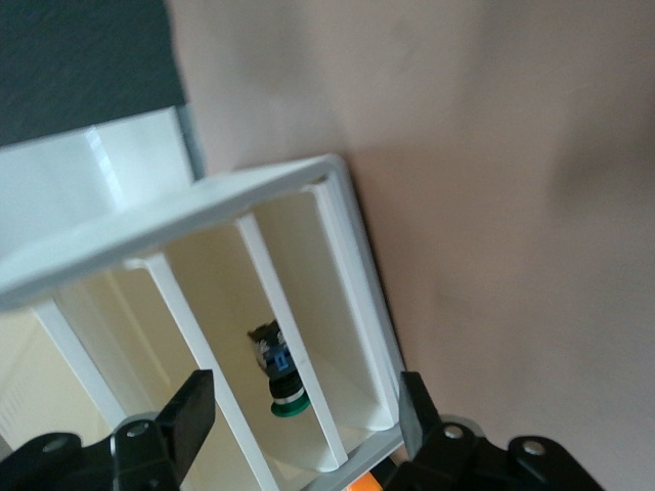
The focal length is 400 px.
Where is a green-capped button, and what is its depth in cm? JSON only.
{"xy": [287, 402], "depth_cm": 34.6}
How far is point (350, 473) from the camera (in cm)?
36.2
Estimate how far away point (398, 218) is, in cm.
29.4
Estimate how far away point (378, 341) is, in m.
0.362
